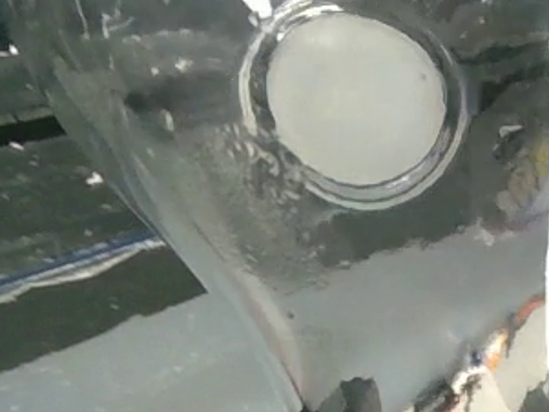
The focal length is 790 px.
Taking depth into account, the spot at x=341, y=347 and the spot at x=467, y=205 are 26 mm apart.
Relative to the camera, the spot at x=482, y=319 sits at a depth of 102 mm.
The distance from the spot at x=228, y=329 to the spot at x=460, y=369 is 346 mm.
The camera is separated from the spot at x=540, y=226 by 100 mm.
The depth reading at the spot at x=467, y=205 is 101 mm.
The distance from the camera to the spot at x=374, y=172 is 103 mm.
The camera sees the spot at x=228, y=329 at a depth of 441 mm.
